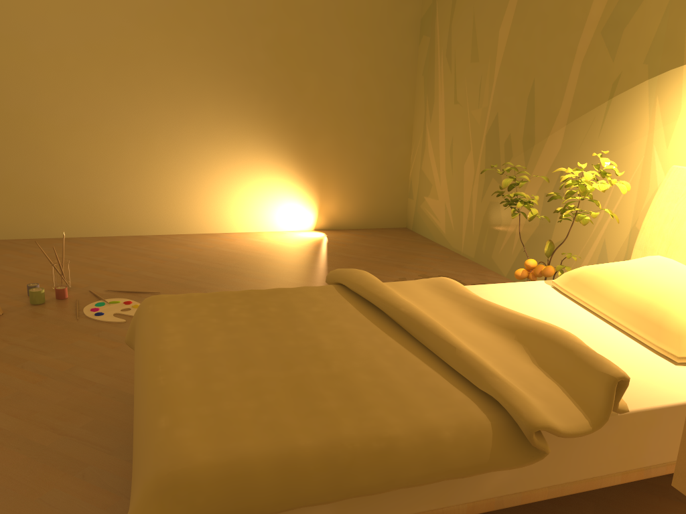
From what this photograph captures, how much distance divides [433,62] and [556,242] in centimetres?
209

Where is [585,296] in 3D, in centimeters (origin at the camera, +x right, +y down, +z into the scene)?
(93, 15, 228)

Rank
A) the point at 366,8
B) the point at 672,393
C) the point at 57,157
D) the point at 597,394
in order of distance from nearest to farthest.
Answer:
the point at 597,394, the point at 672,393, the point at 57,157, the point at 366,8

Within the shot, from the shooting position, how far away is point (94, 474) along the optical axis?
1773mm

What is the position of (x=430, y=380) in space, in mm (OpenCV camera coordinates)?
(224, 317, 1525)

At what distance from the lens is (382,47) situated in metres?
4.98

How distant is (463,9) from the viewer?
4383 mm

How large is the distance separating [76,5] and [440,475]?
4251 millimetres

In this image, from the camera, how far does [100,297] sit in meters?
3.25

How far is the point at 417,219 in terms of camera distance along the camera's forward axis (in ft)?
17.2

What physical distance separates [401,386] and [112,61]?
3841 millimetres

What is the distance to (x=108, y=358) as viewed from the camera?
8.35 ft

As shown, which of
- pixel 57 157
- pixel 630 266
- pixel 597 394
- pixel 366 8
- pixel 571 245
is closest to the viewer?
pixel 597 394

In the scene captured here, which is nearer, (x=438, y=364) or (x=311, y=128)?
(x=438, y=364)

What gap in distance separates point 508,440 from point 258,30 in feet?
13.4

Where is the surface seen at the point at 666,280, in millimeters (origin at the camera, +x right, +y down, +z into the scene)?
(1136, 83, 2084)

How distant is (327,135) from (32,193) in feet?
7.65

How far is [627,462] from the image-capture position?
1.54 meters

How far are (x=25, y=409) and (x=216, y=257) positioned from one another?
217cm

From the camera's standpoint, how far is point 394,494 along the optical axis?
1.32 metres

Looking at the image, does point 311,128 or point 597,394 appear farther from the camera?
point 311,128

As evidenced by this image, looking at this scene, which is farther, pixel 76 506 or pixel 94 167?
pixel 94 167

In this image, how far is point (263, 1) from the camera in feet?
15.1
